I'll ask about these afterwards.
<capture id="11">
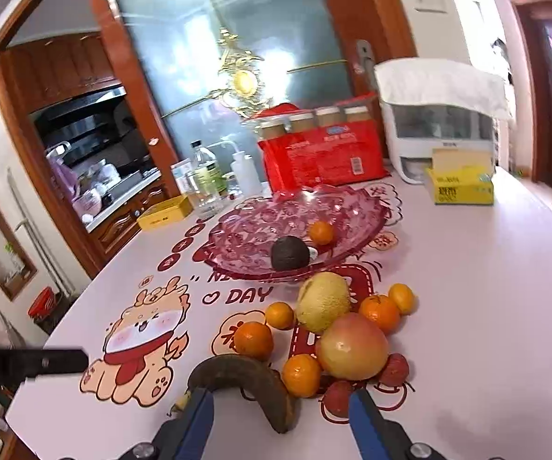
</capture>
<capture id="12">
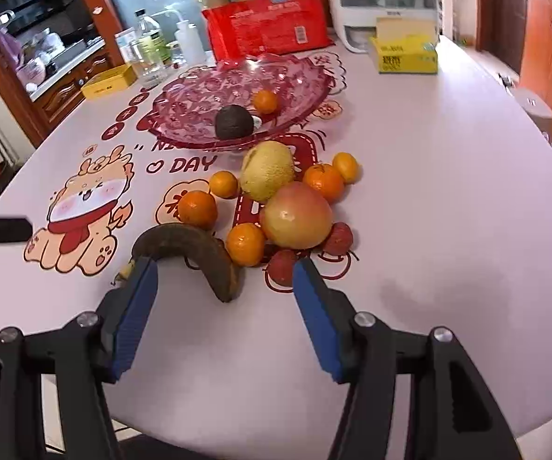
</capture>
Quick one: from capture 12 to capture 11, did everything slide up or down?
down
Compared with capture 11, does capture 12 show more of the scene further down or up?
down
